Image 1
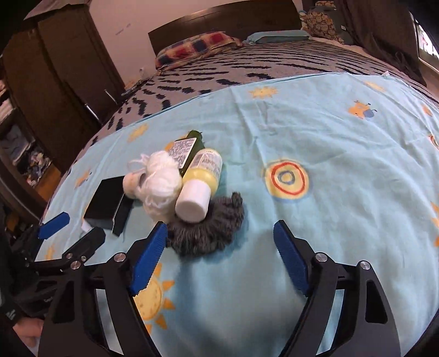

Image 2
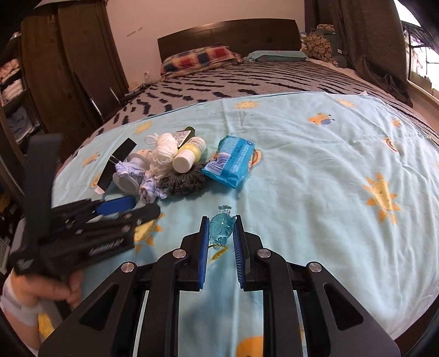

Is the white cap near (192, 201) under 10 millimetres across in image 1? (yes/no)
no

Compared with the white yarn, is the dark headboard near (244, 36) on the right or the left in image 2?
right

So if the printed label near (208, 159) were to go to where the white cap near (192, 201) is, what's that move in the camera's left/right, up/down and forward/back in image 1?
8 millimetres to the left; 33 millimetres down; 41 millimetres back

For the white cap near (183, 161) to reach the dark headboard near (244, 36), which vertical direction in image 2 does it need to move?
up

